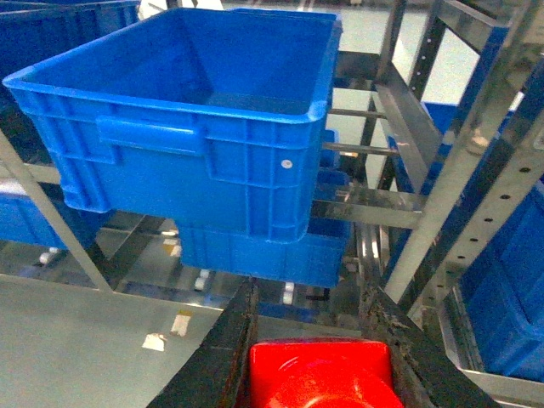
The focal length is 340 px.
<question>Is the shelf at (476, 162) nearer the camera than the red block at (319, 373) is? (yes/no)</question>
<answer>no</answer>
<question>The red block at (319, 373) and the surface at (527, 189): distance, in cm? Number only.</question>
<answer>54.3</answer>
<question>How far from the camera would you say the surface at (260, 215) is, in cm? Number only.</question>
<answer>38.9</answer>
<question>Say the depth of the surface at (229, 201). [cm] Number only.</question>
<answer>38.4</answer>
<question>Estimate depth: the surface at (48, 30). [cm] Number only.</question>
<answer>71.3</answer>
<question>What is the true 3D distance from the shelf at (476, 162) to the surface at (260, 215), in cm? Number only.</question>
<answer>28.2</answer>
